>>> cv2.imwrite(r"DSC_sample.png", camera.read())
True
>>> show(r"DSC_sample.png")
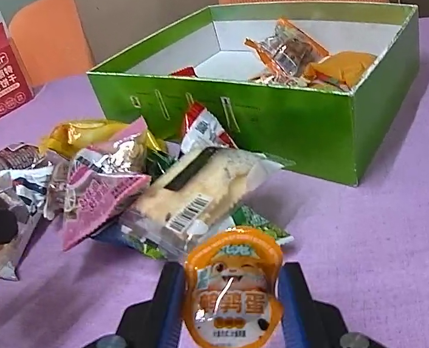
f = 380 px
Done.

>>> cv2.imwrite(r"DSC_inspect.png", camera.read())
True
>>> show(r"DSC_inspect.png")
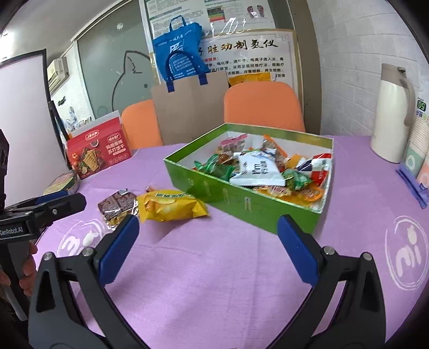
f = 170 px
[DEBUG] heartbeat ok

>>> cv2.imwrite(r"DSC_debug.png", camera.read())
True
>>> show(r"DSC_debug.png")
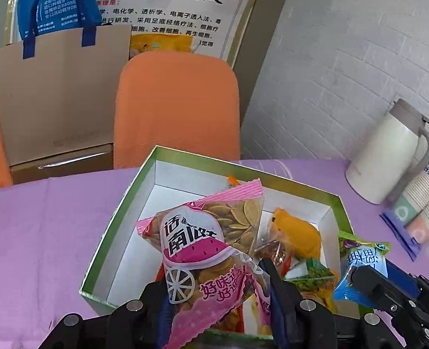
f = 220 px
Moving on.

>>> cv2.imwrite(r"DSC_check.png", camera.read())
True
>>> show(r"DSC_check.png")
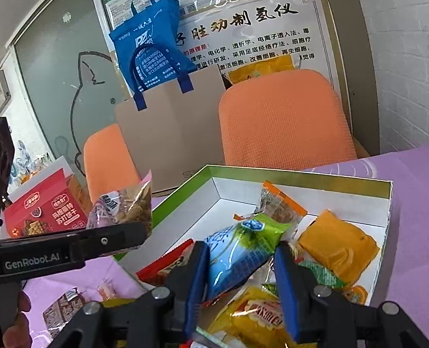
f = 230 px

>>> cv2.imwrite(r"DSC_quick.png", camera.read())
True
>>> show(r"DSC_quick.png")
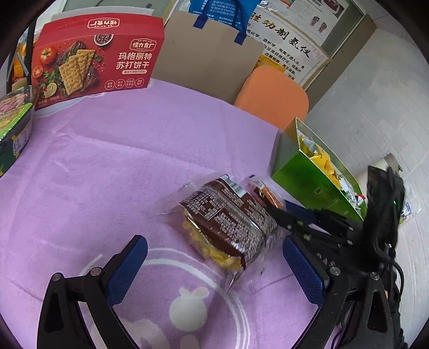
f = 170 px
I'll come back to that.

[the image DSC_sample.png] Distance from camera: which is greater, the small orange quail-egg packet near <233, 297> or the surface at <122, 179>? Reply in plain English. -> I'd go with the surface at <122, 179>.
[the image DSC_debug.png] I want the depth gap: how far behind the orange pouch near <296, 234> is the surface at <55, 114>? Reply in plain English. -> Roughly 22.9 cm.
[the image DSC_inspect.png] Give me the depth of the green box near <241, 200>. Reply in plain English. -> About 21.1 cm from the camera.
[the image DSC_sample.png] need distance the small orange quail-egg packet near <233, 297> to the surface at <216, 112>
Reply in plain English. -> approx 18.6 cm
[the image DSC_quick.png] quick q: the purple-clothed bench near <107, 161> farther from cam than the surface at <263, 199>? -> no
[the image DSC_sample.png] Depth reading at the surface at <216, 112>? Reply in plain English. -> It's about 27.4 cm away.
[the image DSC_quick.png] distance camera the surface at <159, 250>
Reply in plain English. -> It's roughly 12.3 cm from the lens.
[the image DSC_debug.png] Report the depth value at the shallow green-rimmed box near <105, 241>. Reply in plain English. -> The camera is 17.0 cm from the shallow green-rimmed box near <105, 241>.
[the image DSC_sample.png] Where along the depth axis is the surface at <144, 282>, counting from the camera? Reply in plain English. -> It's about 21.7 cm away.
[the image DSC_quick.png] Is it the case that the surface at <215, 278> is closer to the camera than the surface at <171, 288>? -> no
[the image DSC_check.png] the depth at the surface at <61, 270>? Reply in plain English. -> About 9.5 cm from the camera.
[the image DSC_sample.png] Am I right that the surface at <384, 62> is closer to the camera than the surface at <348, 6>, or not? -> yes
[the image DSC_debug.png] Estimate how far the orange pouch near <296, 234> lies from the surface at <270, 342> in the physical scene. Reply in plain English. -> Estimated: 16.3 cm.
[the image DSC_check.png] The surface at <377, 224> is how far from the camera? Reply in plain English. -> I'd say 22.0 cm.
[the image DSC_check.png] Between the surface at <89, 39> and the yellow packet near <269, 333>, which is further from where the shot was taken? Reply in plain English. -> The surface at <89, 39>.
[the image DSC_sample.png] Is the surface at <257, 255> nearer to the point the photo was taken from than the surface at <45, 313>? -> yes
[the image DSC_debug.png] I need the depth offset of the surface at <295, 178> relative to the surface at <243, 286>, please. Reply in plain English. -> Roughly 33.9 cm farther from the camera.
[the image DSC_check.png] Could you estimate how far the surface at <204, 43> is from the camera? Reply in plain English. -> The camera is 85.7 cm from the surface at <204, 43>.
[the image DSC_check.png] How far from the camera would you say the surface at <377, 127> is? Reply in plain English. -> Estimated at 84.7 cm.
